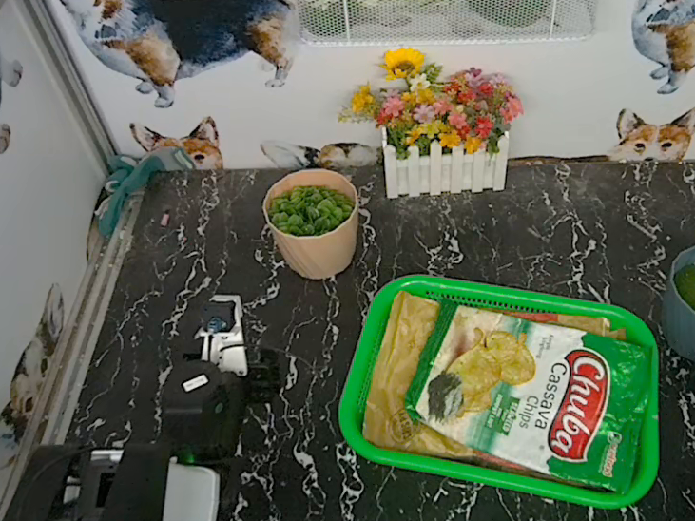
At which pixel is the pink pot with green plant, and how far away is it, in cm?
(312, 215), 101.9 cm
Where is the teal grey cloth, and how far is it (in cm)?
(142, 201), 121.2 cm
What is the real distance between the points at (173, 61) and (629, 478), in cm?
88.1
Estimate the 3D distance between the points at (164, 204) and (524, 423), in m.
0.716
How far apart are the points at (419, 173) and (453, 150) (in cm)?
6.9
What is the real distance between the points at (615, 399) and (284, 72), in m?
0.699
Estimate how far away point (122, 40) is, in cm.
107.3
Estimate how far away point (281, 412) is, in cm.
95.3
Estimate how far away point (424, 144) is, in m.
1.119
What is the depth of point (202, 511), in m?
0.657
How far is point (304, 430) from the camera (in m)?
0.936
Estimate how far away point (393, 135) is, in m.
1.126
